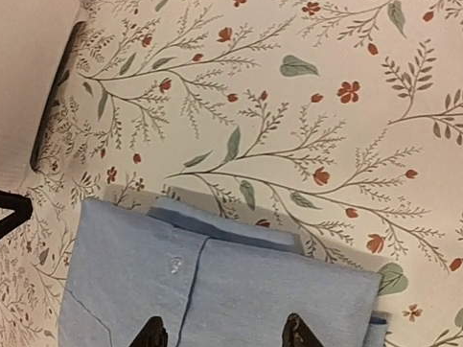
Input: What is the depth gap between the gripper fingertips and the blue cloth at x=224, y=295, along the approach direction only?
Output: 7.8 cm
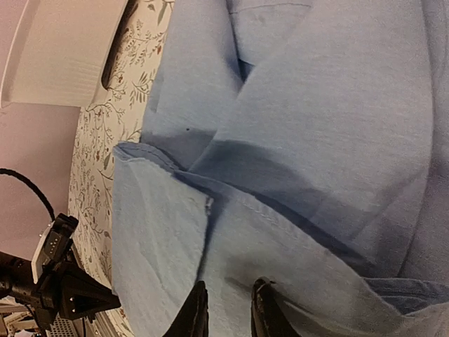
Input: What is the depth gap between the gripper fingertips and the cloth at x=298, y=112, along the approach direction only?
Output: 3.3 cm
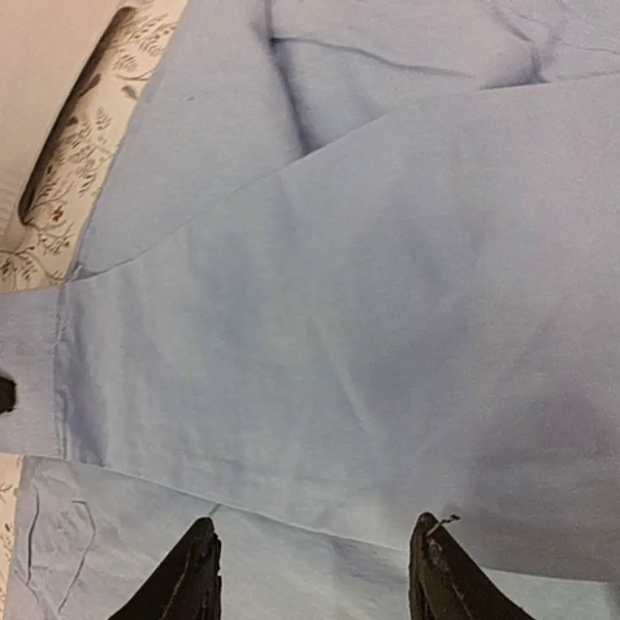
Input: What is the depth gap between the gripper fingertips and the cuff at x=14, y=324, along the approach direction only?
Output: 13.0 cm
